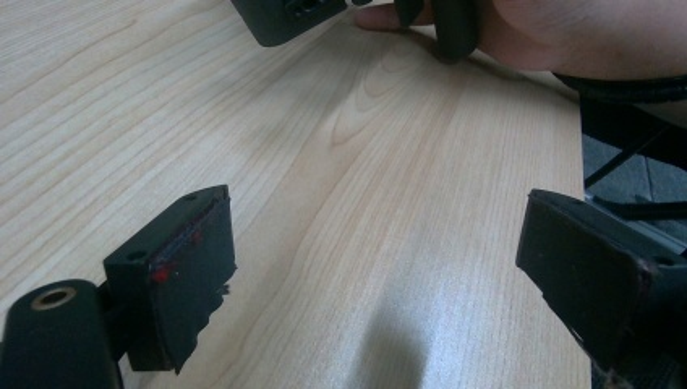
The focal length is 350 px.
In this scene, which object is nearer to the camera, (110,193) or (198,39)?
(110,193)

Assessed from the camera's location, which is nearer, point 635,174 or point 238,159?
point 238,159

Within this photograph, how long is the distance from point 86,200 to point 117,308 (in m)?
0.08

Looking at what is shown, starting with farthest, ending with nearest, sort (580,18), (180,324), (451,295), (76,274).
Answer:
1. (580,18)
2. (451,295)
3. (76,274)
4. (180,324)

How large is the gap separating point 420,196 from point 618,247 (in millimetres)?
97

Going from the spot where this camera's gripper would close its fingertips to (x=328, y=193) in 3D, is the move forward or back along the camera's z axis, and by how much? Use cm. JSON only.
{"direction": "forward", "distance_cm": 3.6}

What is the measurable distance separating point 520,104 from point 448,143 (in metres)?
0.08

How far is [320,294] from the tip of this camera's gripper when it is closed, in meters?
0.03

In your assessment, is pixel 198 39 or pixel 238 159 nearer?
pixel 238 159

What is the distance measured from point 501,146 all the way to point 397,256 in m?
0.10

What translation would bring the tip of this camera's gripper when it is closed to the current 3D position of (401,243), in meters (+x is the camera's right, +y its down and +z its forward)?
(0.014, 0.012, 0.030)

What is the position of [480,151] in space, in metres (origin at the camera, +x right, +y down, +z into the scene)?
(0.074, -0.023, 0.190)

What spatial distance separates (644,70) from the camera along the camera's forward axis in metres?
0.19

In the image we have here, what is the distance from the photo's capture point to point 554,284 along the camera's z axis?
82 mm

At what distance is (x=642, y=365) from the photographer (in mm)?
64

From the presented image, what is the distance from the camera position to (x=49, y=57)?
0.524 ft

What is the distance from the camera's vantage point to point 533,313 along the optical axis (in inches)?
5.41

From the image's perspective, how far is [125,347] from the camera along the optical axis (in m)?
0.06

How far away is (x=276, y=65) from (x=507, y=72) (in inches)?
6.46

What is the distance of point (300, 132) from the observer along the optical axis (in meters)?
0.17

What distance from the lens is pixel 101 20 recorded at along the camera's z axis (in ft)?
0.60

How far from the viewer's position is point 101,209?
123 millimetres

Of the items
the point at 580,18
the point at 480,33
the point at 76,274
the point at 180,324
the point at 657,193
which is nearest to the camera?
the point at 180,324

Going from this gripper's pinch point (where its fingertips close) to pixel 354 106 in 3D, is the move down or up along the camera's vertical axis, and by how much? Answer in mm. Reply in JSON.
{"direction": "up", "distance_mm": 55}

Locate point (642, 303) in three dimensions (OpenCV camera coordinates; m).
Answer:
(0.052, 0.019, 0.060)

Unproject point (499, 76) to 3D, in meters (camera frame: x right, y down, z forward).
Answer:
(0.108, -0.082, 0.242)
